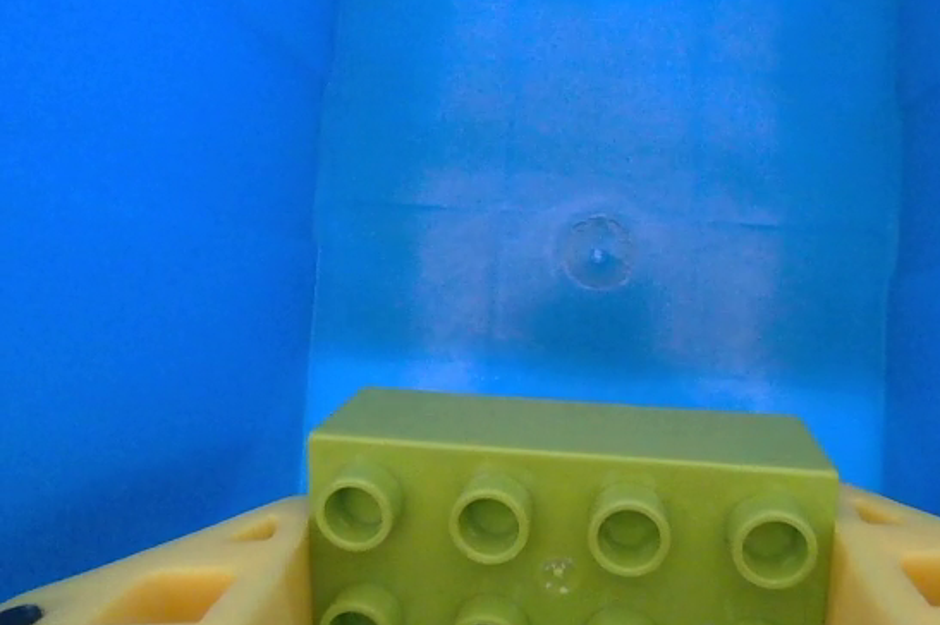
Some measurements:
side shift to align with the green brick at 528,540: 4 millimeters left
